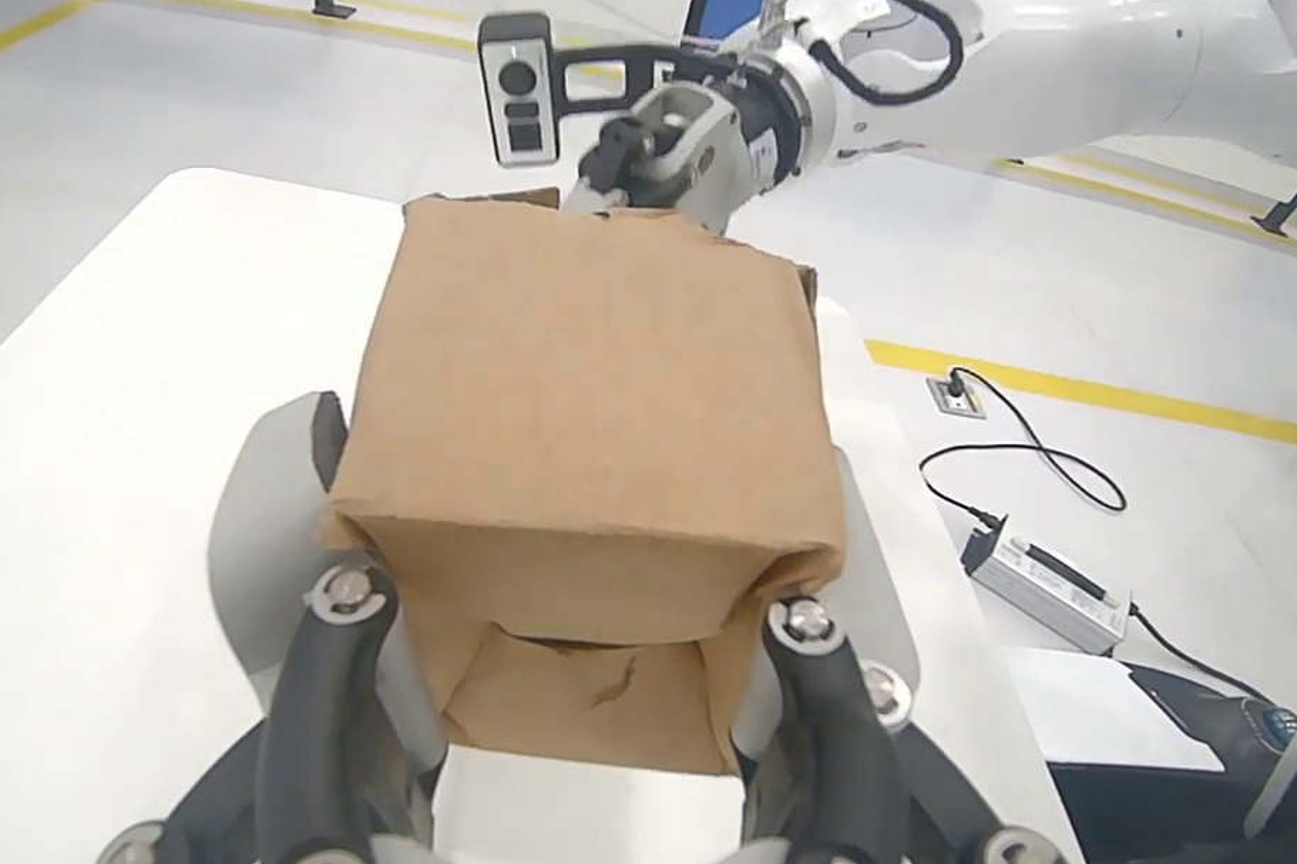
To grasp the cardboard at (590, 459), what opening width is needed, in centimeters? Maybe 7.1 cm.
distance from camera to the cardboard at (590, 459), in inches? The camera is 3.8 in from the cardboard at (590, 459).
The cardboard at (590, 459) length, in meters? I'd put the cardboard at (590, 459) at 0.101 m.
